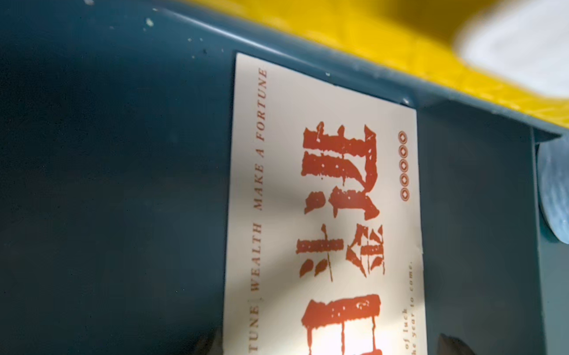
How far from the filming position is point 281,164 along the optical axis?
0.114 meters

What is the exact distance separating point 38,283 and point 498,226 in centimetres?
14.6

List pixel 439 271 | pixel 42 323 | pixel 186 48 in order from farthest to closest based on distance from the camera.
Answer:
pixel 439 271 > pixel 186 48 > pixel 42 323

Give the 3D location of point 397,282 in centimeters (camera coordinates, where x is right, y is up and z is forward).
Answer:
(5.3, -4.6, 12.9)

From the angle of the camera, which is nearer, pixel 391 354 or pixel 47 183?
pixel 47 183

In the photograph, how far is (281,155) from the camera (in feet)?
0.376

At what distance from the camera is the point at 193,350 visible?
0.288ft

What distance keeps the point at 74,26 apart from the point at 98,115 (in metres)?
0.024

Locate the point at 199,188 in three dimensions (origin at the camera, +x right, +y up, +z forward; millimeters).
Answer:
(-27, -4, 102)

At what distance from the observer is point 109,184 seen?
0.092 metres

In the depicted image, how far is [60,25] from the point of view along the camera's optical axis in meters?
0.092

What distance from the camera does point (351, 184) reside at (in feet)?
0.414

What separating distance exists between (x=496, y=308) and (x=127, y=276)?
12.8 cm

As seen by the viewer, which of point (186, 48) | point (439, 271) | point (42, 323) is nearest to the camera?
point (42, 323)

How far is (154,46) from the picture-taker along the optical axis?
101 millimetres

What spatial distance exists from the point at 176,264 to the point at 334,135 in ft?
0.246

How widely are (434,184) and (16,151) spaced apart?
0.145 meters

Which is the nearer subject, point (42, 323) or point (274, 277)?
point (42, 323)

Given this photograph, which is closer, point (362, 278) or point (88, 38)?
point (88, 38)

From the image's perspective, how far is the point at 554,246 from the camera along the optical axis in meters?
0.234

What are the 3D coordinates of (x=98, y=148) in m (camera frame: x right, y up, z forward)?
(-0.051, 0.007, 0.092)

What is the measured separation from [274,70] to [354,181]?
0.176 feet

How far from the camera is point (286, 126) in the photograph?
0.385 ft
